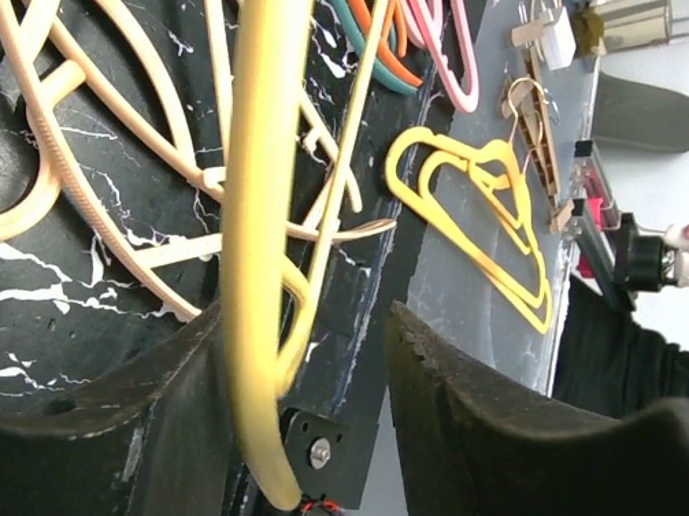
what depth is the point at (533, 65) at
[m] 0.658
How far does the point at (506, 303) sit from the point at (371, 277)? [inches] 11.6
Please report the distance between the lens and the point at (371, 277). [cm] 41.2
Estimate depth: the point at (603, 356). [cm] 108.8
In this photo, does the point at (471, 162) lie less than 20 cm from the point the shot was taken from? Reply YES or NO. NO
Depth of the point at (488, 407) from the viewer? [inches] 3.1
